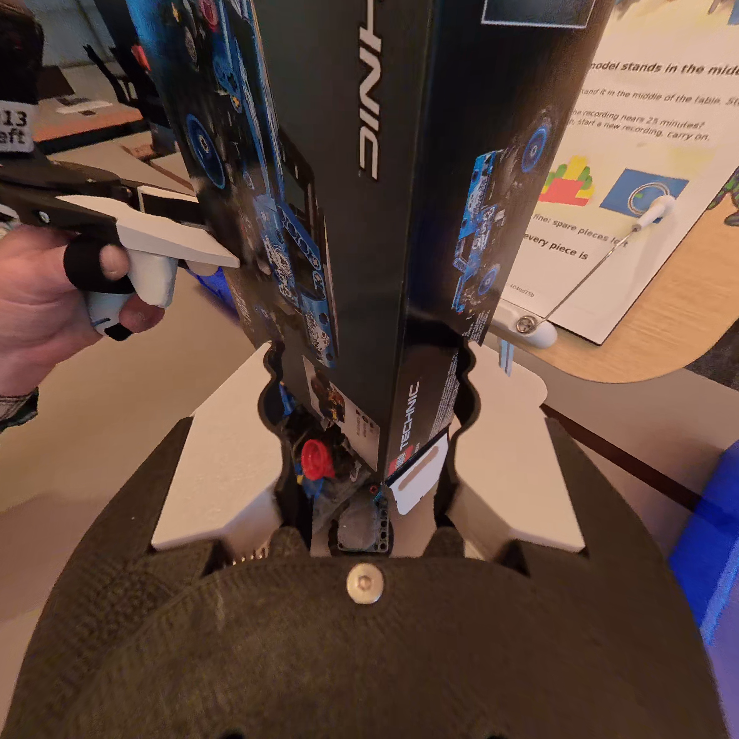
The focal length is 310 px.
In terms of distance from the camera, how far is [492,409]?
9.1 centimetres

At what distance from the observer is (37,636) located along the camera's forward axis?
0.047 meters

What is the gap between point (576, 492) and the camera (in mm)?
68

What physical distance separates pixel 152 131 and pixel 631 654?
1.687 m

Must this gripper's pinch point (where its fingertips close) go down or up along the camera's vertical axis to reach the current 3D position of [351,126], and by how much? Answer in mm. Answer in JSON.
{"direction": "up", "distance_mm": 44}

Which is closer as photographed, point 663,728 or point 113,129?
point 663,728

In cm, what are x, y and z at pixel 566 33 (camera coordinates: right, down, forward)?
(4.5, -7.7, 7.1)

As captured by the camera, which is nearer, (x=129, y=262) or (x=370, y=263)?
(x=370, y=263)

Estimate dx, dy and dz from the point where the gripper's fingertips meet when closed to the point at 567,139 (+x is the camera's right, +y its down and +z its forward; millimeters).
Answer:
(125, -131, 44)

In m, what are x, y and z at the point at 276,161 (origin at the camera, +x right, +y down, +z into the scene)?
(-0.032, -0.072, 0.107)

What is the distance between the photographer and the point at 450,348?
0.134 metres

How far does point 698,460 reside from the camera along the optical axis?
0.300m

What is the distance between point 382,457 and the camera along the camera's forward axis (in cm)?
15.6

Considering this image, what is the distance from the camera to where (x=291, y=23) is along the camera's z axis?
75mm

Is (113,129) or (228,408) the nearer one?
(228,408)

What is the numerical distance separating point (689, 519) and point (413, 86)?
38.6cm

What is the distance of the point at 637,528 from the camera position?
0.202 ft

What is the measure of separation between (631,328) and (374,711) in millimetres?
210

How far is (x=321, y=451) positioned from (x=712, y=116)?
0.968 ft

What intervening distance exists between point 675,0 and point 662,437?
33.6 cm

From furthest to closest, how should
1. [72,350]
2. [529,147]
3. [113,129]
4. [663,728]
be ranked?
[113,129] → [72,350] → [529,147] → [663,728]

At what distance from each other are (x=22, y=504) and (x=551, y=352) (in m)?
0.514

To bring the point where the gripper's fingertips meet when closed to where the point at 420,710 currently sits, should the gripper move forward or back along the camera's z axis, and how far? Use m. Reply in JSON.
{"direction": "back", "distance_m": 0.114}

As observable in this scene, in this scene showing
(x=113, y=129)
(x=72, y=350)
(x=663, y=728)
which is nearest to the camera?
(x=663, y=728)

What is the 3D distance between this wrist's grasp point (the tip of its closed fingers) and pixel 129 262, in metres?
0.162

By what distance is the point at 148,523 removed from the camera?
61 mm

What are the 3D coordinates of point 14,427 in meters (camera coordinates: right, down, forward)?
(-0.441, 0.072, 0.385)
